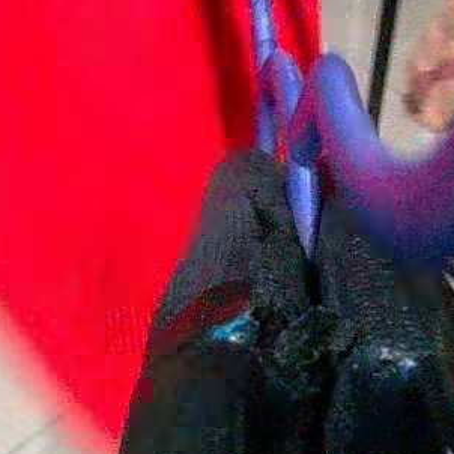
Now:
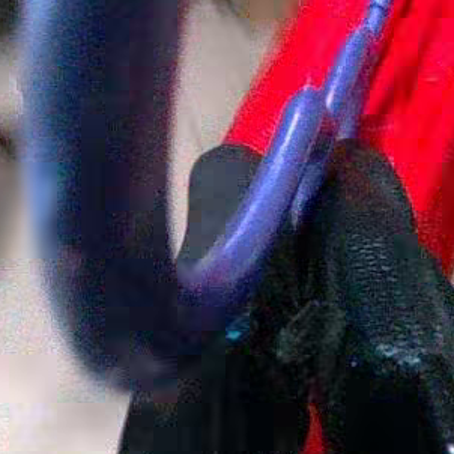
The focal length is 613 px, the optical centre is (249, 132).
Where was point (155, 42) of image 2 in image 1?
on the gripper
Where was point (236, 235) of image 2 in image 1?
moved
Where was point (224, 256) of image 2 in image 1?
moved
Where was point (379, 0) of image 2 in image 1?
moved
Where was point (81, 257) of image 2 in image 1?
on the gripper
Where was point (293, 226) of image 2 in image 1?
on the gripper
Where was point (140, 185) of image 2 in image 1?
on the gripper
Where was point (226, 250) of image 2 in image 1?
moved
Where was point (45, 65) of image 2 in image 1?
moved
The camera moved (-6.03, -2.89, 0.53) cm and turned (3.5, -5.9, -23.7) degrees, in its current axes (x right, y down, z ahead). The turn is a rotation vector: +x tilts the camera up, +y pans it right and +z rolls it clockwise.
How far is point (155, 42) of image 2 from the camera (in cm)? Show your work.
Same point in image 1: it moves with the camera, so can't triangulate
Depth ≈ 5.2 cm
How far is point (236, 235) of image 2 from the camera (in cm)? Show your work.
Same point in image 1: it moved, so can't triangulate
Depth ≈ 6.5 cm
